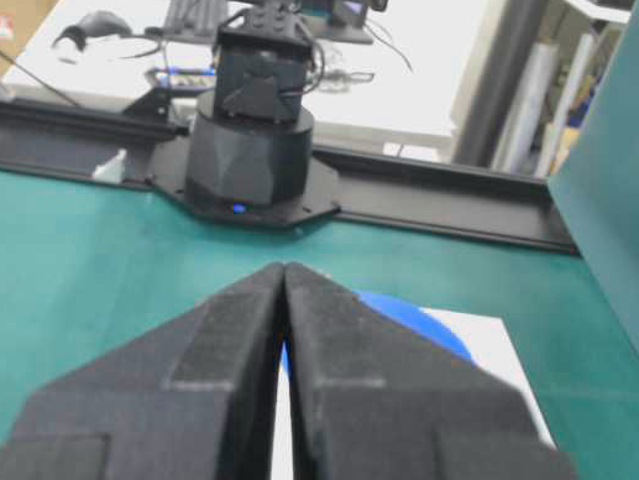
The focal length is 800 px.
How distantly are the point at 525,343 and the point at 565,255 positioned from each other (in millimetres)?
141

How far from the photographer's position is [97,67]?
3.456 feet

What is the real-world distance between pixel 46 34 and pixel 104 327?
737 millimetres

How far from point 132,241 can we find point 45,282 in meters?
0.088

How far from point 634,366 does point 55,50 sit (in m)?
0.829

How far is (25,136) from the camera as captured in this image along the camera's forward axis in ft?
2.633

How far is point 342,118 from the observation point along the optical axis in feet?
3.397

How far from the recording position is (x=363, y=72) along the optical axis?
46.47 inches

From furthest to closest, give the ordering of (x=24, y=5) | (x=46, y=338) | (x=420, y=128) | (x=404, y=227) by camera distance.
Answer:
(x=24, y=5) → (x=420, y=128) → (x=404, y=227) → (x=46, y=338)

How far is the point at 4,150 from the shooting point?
0.773m

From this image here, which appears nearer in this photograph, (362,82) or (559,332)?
(559,332)

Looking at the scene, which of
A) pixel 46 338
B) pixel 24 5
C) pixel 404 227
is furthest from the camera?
pixel 24 5

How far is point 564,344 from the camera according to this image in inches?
24.29

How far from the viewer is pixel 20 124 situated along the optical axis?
32.69 inches

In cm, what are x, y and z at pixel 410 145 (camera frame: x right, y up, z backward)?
(11.7, 12.1, -103.6)

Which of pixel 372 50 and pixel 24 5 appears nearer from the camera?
pixel 372 50

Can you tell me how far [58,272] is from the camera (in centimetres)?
60.1

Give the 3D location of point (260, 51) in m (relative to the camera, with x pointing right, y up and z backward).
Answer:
(-0.045, 0.141, -0.606)

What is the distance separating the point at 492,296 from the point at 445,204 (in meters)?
0.163

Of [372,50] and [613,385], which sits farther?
[372,50]

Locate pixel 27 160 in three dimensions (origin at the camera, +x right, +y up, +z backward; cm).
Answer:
(-27.8, 7.6, -75.8)

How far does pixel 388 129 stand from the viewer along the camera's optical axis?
1023 mm

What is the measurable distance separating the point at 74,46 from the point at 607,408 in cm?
83.7
